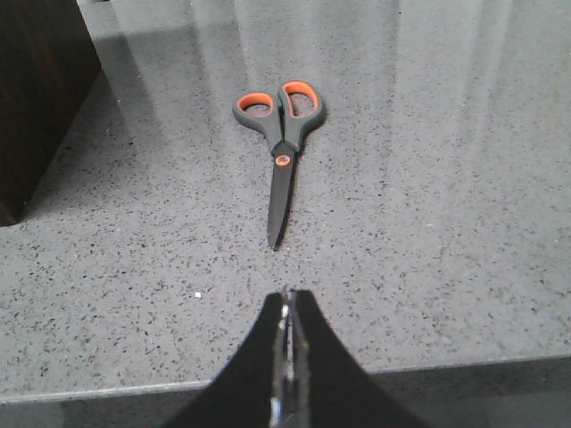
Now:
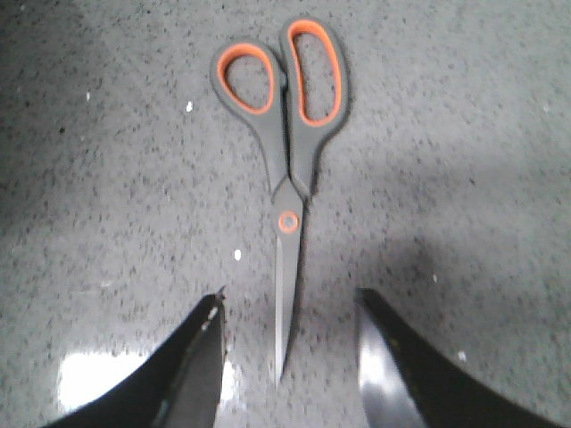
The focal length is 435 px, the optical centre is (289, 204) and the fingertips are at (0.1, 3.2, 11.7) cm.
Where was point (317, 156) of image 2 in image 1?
[304, 137]
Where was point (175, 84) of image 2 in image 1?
[209, 119]
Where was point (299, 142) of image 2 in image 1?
[290, 125]
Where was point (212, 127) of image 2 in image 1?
[232, 133]
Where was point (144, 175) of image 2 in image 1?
[183, 157]
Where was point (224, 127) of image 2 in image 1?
[240, 132]
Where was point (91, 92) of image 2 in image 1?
[154, 127]
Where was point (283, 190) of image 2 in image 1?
[280, 147]
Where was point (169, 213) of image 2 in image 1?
[198, 172]
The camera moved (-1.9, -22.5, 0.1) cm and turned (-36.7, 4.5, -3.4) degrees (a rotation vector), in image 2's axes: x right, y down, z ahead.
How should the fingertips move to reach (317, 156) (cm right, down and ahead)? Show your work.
In image 1: (304, 137)
Lens distortion: small
Without the rotation = (304, 137) rotated by (36.7, -4.5, 3.4) degrees = (284, -237)
Parallax in y = -237 - 156 = -393 px
Pixels from centre = -237 - 204 = -441 px
Depth = (focal length × move down - pixels from centre × move ahead) / parallax = (435 × (-22.5) - (-441) × 0.1) / (-393) = (-9787.5 - (-44.1)) / (-393) = -9743.4 / (-393) = 24.8 cm
Right of the camera = (x - centre x) × depth / focal length = (317 - 289) × 24.8 / 435 = 1.6 cm
Down from the camera = (y - centre y) × depth / focal length = (156 - 204) × 24.8 / 435 = -2.7 cm
From the fingertips = (right, down, depth) - fingertips = (1.6, -2.7, 24.8) - (0.1, 3.2, 11.7) = (1.5, -5.9, 13.1) cm
Between the fingers? no
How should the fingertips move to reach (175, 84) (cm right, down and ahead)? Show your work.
In image 1: (209, 119)
Lens distortion: small
Without the rotation = (209, 119) rotated by (36.7, -4.5, 3.4) degrees = (144, -293)
Parallax in y = -293 - 84 = -377 px
Pixels from centre = -293 - 204 = -497 px
Depth = (focal length × move down - pixels from centre × move ahead) / parallax = (435 × (-22.5) - (-497) × 0.1) / (-377) = (-9787.5 - (-49.7)) / (-377) = -9737.8 / (-377) = 25.8 cm
Right of the camera = (x - centre x) × depth / focal length = (175 - 289) × 25.8 / 435 = -6.8 cm
Down from the camera = (y - centre y) × depth / focal length = (84 - 204) × 25.8 / 435 = -7.1 cm
From the fingertips = (right, down, depth) - fingertips = (-6.8, -7.1, 25.8) - (0.1, 3.2, 11.7) = (-6.9, -10.3, 14.1) cm
Between the fingers? no
